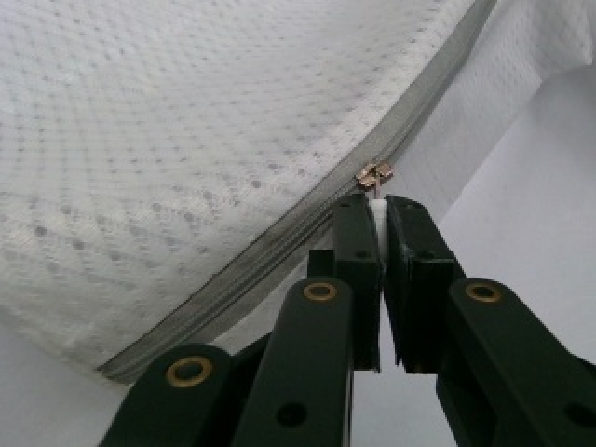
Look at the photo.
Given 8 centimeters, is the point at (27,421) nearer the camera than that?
no

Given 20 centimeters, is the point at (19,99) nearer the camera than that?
yes

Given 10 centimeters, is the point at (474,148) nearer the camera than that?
no

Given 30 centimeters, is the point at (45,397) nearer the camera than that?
yes

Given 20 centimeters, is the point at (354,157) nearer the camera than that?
yes

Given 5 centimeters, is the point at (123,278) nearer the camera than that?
no

